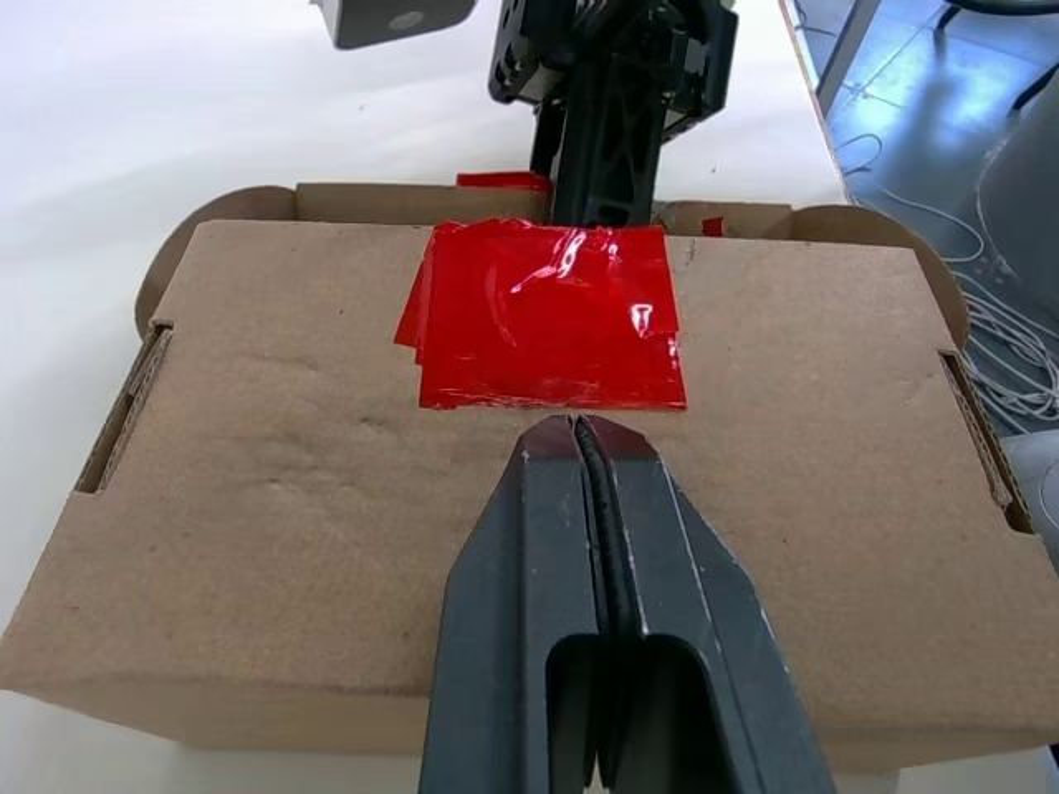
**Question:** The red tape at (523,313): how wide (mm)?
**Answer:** 50 mm

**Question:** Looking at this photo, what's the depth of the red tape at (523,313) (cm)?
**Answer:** 11.8 cm

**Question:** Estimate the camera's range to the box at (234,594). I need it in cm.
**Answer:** 8.8 cm

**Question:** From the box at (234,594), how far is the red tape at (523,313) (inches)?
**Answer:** 2.6 in

